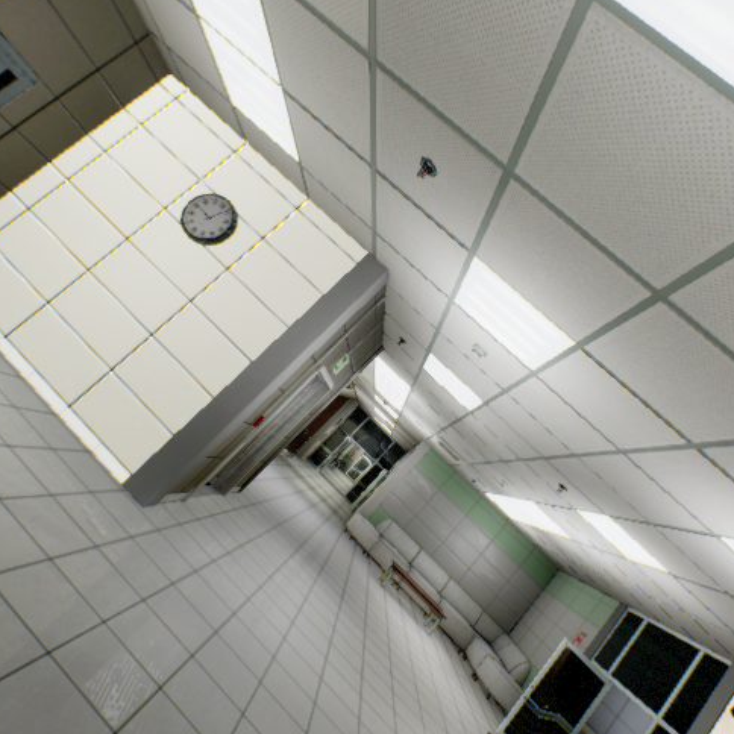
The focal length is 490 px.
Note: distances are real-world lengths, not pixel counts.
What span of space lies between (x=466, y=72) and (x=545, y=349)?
2209 millimetres

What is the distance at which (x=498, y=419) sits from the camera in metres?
6.33

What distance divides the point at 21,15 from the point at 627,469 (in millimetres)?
6663

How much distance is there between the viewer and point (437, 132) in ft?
8.84

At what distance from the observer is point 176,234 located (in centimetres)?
528

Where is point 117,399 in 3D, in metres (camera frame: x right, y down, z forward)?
(-2.41, 0.30, 4.92)

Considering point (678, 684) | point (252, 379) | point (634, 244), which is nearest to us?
point (634, 244)

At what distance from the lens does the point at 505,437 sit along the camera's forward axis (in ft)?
22.2

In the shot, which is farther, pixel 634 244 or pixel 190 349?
pixel 190 349

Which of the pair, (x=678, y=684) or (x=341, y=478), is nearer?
(x=678, y=684)

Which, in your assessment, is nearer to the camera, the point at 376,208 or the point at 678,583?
the point at 376,208

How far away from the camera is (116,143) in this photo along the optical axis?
552 cm

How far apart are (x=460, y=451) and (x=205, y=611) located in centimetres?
738

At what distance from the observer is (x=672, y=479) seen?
12.4ft

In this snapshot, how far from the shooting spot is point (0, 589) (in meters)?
2.62

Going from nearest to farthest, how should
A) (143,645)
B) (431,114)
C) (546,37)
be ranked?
(546,37) → (431,114) → (143,645)

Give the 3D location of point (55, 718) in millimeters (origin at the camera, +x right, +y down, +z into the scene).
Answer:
(-1342, 1517, 2276)

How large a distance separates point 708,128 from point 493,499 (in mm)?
11922

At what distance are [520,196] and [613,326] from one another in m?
0.99

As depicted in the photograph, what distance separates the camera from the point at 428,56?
230 centimetres

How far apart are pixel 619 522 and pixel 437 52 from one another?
5.57 metres

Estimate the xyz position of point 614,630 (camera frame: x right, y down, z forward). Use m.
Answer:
(4.90, 5.16, 9.47)

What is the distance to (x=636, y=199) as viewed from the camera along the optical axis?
6.53 ft
